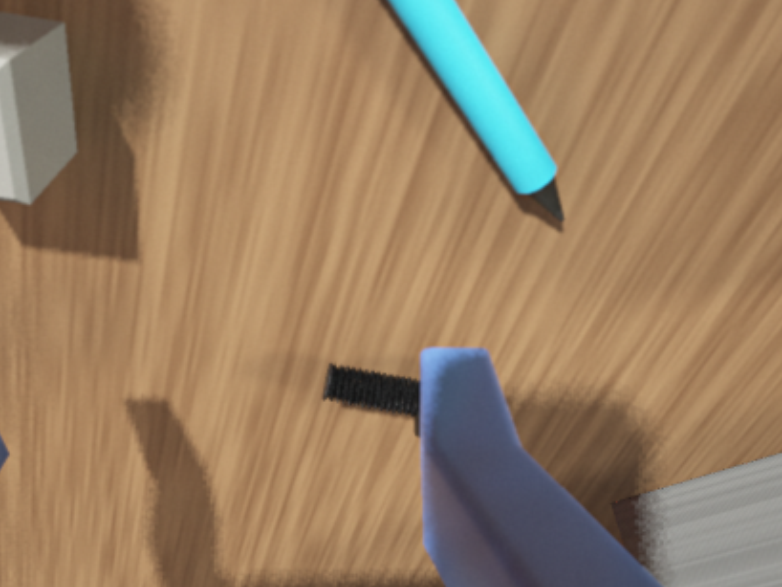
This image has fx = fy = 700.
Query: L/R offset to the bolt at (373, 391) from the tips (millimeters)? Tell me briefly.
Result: For the bolt at (373, 391): 24 millimeters to the right.
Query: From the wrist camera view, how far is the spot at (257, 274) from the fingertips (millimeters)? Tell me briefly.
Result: I estimate 38 millimeters.
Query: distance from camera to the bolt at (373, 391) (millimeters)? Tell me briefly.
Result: Estimated at 137 millimeters.
